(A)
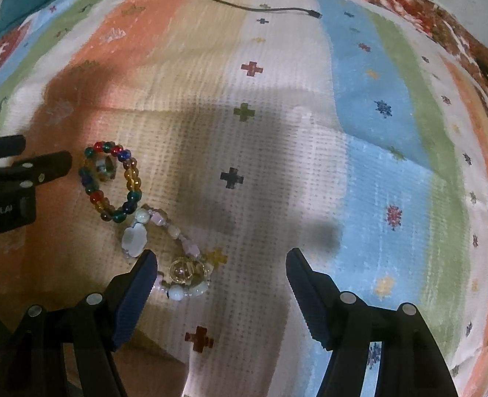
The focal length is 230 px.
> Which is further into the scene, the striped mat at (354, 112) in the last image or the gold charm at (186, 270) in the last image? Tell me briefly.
Farther: the striped mat
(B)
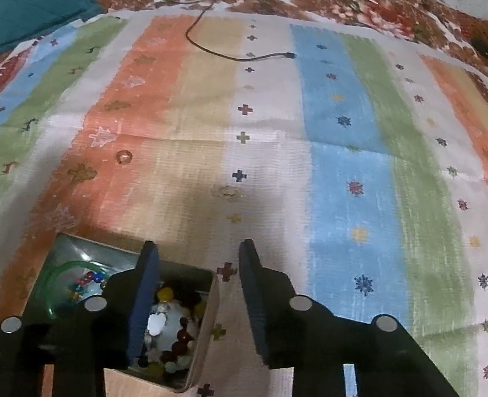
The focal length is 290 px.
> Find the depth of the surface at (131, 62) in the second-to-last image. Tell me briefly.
Looks like 0.183 m.
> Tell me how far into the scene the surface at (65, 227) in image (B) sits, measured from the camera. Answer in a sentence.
It's about 0.265 m away.
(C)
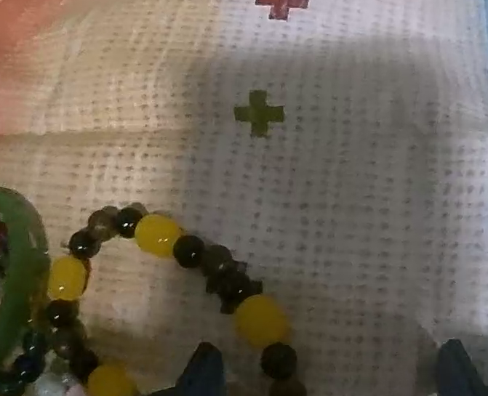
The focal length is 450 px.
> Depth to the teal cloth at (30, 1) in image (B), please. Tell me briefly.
Depth: 0.509 m.
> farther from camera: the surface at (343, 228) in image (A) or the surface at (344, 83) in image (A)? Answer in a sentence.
The surface at (344, 83) in image (A) is further.
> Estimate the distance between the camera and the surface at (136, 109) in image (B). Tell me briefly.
0.380 m.
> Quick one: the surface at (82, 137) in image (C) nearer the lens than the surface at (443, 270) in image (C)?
Nope
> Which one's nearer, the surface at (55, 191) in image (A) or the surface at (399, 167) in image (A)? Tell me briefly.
Should be the surface at (55, 191) in image (A).
